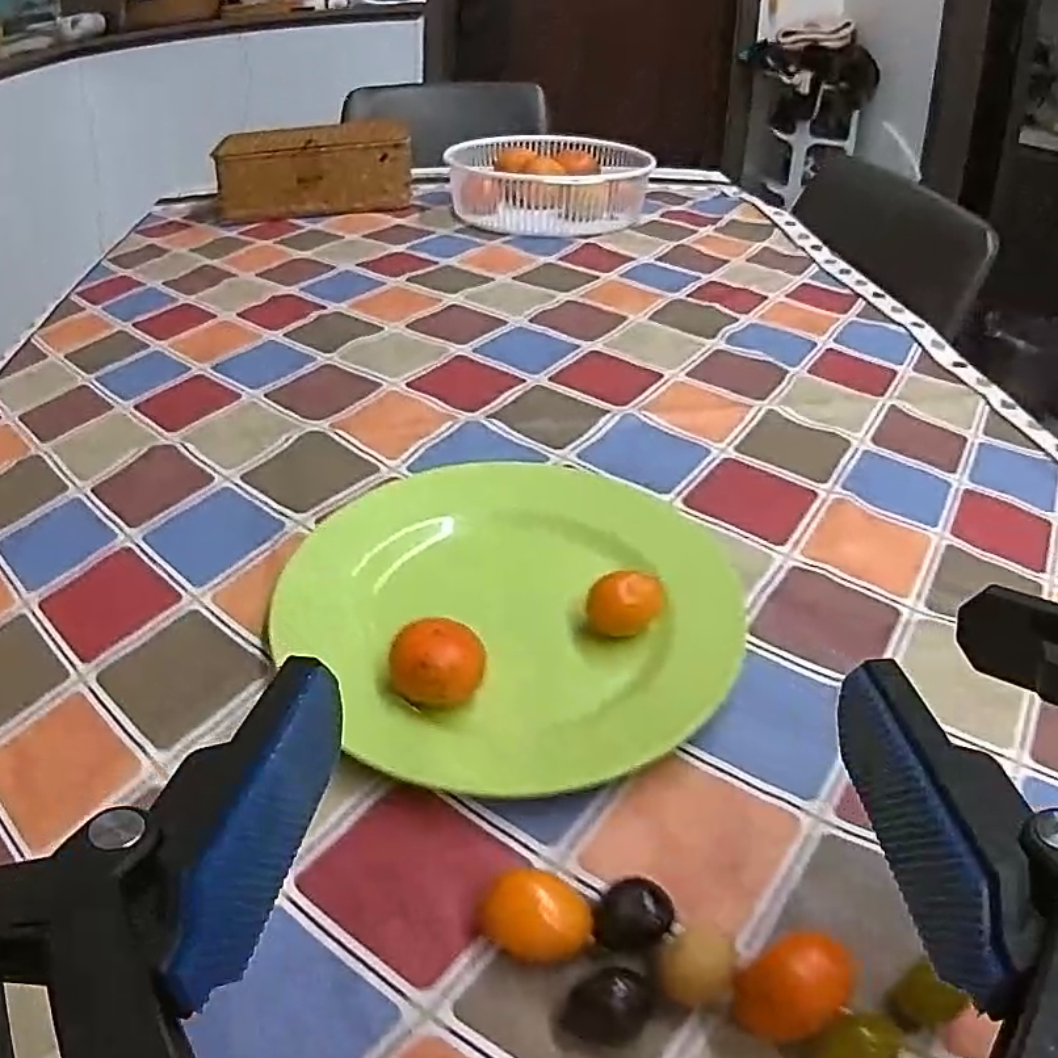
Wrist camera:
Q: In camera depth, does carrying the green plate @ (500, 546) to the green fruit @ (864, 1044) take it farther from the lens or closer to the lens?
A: closer
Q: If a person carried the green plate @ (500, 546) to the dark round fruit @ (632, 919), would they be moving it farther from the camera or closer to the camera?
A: closer
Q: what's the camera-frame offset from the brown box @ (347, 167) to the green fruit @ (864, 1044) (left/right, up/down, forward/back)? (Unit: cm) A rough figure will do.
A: right 39 cm / down 54 cm / back 74 cm
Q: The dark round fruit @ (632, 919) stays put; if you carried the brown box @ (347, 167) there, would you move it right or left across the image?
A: right
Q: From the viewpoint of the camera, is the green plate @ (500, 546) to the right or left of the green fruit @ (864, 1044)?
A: left
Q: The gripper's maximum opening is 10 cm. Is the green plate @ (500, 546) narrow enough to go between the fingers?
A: no
